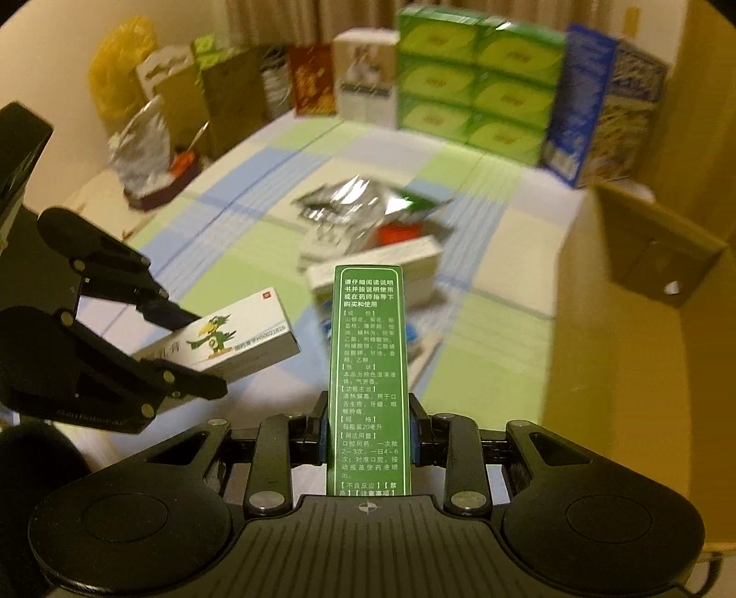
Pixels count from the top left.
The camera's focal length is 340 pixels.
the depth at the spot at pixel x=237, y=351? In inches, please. 7.3 inches.
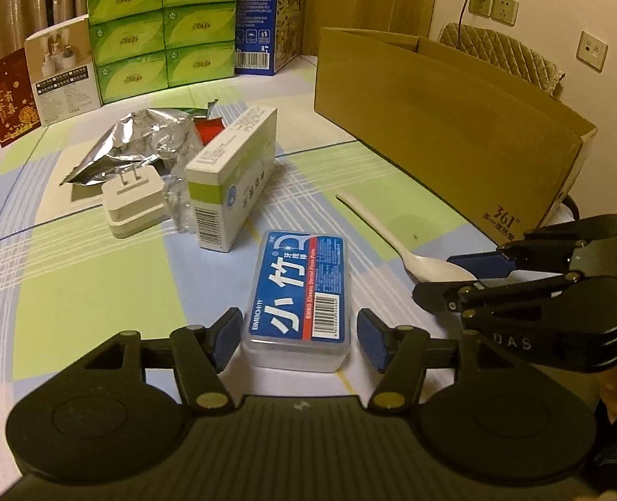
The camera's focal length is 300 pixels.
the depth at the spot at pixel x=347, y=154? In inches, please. 13.3 inches.
